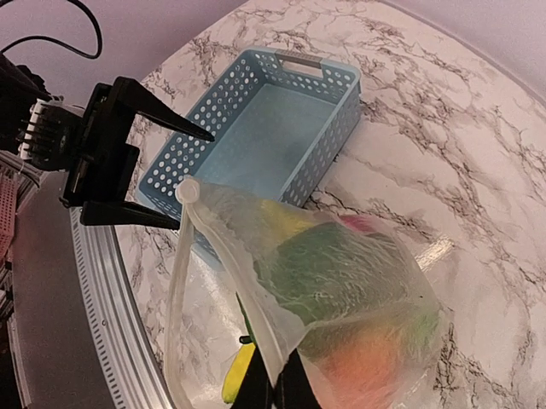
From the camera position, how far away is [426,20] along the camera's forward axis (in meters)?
0.426

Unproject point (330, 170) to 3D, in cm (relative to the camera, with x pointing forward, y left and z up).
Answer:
(38.9, -8.7, 4.2)

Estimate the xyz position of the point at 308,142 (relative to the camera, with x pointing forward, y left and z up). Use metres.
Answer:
(0.415, -0.061, 0.086)

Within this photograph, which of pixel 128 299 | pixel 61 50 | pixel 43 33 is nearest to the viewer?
pixel 128 299

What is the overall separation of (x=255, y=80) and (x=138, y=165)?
28.8 centimetres

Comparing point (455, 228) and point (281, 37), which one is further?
point (281, 37)

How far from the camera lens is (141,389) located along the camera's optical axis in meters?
0.367

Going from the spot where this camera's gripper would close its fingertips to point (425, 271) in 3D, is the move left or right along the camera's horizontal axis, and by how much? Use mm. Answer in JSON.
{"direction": "right", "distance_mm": 181}

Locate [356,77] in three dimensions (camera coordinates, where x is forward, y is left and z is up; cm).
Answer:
(32.8, -11.1, 15.4)

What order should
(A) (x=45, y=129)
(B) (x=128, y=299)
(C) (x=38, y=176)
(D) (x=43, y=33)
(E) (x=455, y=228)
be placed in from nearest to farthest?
1. (A) (x=45, y=129)
2. (E) (x=455, y=228)
3. (B) (x=128, y=299)
4. (D) (x=43, y=33)
5. (C) (x=38, y=176)

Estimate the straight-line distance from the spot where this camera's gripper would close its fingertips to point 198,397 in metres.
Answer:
0.338

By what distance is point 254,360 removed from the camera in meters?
0.077

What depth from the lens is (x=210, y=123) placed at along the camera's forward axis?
1.483ft

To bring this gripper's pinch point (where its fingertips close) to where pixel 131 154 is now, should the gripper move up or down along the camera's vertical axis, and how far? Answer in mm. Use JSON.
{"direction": "up", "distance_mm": 94}

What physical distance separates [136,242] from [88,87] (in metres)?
0.518

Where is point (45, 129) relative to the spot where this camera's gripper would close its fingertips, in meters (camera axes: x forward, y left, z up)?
(0.031, 0.120, 0.091)

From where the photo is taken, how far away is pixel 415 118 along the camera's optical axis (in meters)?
0.367

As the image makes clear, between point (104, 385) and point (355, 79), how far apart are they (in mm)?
618

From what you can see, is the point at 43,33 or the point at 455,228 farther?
the point at 43,33

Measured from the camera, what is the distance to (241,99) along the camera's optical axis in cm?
47.7

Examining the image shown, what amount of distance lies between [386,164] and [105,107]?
32.8cm

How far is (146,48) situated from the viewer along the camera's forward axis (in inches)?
27.22

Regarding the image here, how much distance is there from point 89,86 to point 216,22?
0.393m

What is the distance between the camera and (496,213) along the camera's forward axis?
0.281 metres

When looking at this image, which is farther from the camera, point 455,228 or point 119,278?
point 119,278

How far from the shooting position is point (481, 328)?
0.803 ft

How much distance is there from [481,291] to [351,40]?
0.456 m
